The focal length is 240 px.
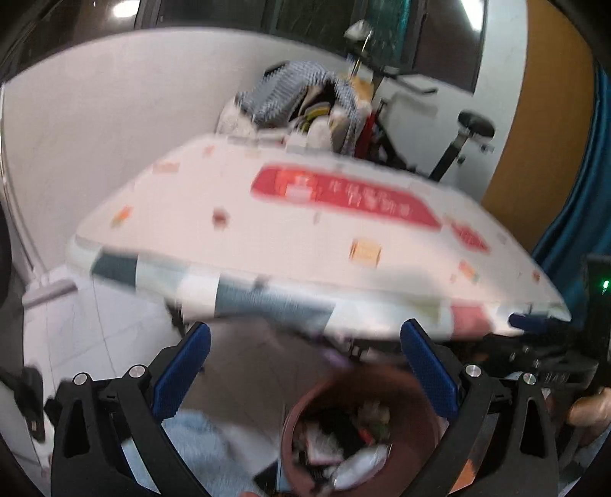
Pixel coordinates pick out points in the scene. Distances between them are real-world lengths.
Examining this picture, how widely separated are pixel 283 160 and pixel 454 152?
910 mm

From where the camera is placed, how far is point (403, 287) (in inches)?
10.34

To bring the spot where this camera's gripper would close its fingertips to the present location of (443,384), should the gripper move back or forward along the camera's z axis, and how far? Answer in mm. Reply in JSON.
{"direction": "back", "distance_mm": 65}

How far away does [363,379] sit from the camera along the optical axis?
34.4cm

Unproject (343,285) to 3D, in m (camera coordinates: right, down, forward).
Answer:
(0.044, 0.034, 0.251)

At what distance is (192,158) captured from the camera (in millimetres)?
471

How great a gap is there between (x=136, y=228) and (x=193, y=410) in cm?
51.7

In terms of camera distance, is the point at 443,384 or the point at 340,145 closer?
the point at 443,384

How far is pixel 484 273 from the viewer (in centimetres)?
31.3

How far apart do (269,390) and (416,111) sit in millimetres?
1621

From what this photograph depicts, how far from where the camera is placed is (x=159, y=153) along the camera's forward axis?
34.26 inches

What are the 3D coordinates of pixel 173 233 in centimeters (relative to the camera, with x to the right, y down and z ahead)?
(-16.6, -2.6, 26.8)

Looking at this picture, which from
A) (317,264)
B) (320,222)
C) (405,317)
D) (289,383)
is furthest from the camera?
(289,383)

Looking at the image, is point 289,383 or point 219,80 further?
point 219,80

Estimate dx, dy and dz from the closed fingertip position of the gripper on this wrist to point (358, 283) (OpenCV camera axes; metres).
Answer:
(0.061, -0.003, 0.127)

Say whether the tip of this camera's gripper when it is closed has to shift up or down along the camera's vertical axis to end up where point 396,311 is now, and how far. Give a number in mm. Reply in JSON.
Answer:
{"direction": "down", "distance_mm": 27}

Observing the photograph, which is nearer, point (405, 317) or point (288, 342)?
point (405, 317)

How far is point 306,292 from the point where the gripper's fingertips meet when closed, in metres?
0.107

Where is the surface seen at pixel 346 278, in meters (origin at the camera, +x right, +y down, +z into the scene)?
(0.048, 0.028, 0.260)

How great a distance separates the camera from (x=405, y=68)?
114.1cm

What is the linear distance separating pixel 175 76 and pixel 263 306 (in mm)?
1085

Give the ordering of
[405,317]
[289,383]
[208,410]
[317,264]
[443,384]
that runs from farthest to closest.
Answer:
[289,383] > [208,410] > [317,264] > [405,317] > [443,384]

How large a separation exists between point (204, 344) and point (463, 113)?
4.308ft

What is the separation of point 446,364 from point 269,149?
638mm

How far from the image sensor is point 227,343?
0.676m

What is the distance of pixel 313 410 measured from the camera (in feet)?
1.305

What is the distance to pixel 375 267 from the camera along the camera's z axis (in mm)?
283
